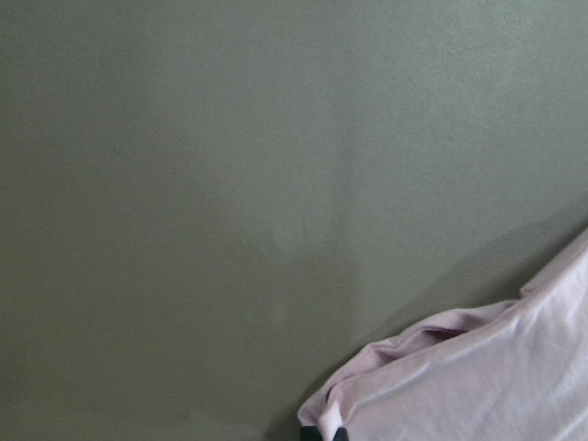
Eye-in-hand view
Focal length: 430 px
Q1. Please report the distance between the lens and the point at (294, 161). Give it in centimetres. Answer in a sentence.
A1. The distance from the camera to the point at (294, 161) is 15.8 centimetres.

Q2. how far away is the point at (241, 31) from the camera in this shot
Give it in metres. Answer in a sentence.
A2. Along the camera's viewing axis, the point at (241, 31) is 0.153 metres out.

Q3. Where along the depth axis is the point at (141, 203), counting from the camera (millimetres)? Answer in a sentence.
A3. Relative to the camera, the point at (141, 203) sits at a depth of 149 millimetres.

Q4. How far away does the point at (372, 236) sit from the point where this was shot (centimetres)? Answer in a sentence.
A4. The camera sees the point at (372, 236) at a depth of 16.5 centimetres.

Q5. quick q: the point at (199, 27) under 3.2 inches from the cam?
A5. Nope

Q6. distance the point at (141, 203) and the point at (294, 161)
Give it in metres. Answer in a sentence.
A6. The point at (141, 203) and the point at (294, 161) are 0.056 metres apart.

